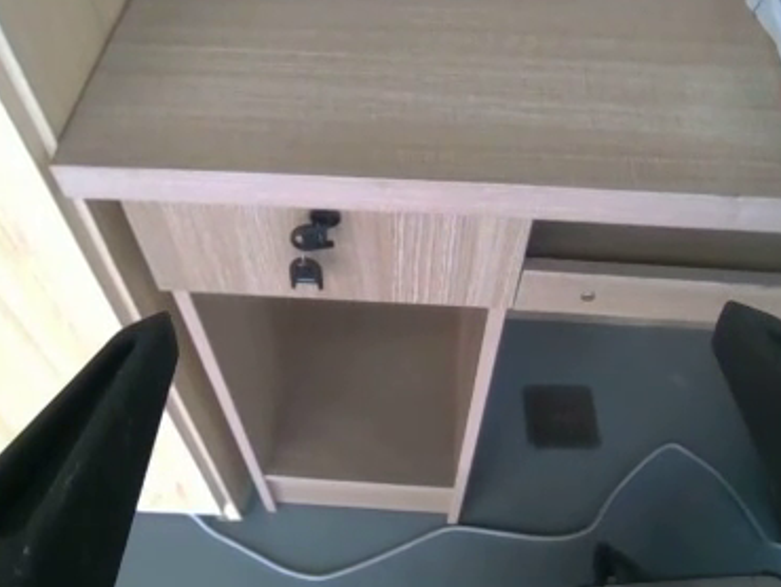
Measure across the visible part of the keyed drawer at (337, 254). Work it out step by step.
Physical size ~ 28.0 cm
Endpoints: (140, 246), (520, 263)
Size in pixels = sqrt((520 - 140)**2 + (263 - 246)**2) = 380 px
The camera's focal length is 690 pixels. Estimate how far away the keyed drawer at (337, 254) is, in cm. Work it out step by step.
Depth = focal length * physical size / size in pixels = 690 * 28.0 / 380 = 50.8 cm
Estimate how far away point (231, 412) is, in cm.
75.9
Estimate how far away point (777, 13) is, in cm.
48.0
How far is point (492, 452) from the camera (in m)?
1.080
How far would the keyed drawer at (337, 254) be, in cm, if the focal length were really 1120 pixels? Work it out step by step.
Depth = focal length * physical size / size in pixels = 1120 * 28.0 / 380 = 82.5 cm
